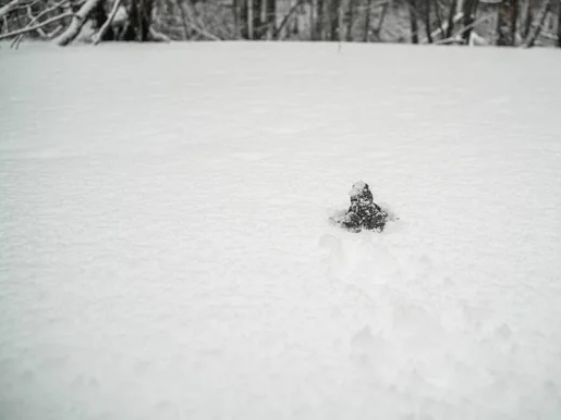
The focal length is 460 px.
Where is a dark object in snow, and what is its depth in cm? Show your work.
Location: (363, 210)
Edge pixels: (357, 182), (367, 229)
Apparent size = √((367 - 357)² + (229 - 182)²) = 48 px
Physical size ≈ 48.3 cm
Depth = focal length · physical size / apparent size = 460 · 48.3 / 48 = 462.9 cm
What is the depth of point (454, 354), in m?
3.894
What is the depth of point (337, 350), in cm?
390.6
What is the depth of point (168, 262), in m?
4.328
